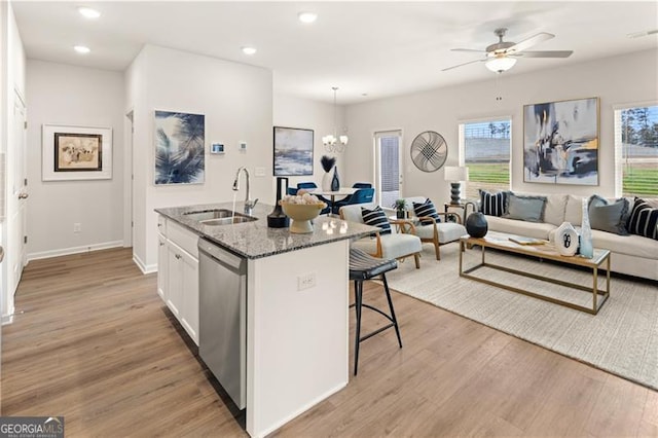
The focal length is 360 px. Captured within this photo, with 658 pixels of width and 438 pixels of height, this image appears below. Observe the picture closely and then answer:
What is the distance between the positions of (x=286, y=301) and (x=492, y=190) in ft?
17.1

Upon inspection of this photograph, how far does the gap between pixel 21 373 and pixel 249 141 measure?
3.63 meters

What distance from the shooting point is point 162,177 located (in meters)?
4.39

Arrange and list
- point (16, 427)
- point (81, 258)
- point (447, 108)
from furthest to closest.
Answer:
point (447, 108)
point (81, 258)
point (16, 427)

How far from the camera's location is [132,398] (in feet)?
6.74

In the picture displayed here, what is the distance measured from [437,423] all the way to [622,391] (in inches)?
47.4

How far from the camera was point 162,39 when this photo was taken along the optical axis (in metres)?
4.04

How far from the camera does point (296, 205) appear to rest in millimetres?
2039

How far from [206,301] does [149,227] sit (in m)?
2.67

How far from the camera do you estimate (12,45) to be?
11.0 ft

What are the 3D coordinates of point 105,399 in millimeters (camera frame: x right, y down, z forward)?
(-1272, 1026, 2045)

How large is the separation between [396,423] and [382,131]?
6755 millimetres

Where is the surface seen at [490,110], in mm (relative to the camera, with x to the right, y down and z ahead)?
(2723, -1824, 6047)

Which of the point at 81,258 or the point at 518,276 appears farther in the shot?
the point at 81,258

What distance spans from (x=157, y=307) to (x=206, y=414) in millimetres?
1697

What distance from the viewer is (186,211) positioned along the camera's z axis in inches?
122

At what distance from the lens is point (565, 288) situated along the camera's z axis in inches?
150

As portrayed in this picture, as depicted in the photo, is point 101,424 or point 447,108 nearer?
point 101,424

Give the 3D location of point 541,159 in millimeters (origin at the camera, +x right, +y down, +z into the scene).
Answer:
(3243, -903, 5492)

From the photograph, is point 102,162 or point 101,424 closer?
point 101,424

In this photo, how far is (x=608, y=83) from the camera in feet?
15.9

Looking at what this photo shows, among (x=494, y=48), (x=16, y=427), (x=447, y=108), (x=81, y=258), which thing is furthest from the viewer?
(x=447, y=108)

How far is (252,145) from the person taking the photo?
517 centimetres
